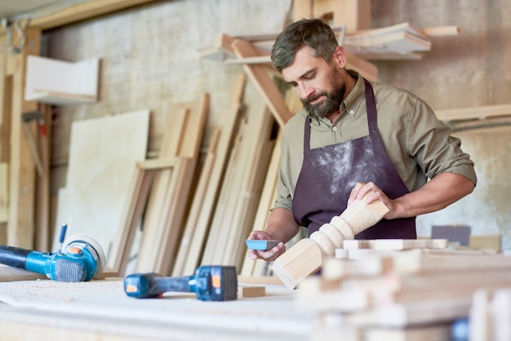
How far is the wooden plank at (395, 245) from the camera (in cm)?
199.4
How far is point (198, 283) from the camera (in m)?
1.838
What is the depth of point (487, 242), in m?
4.531
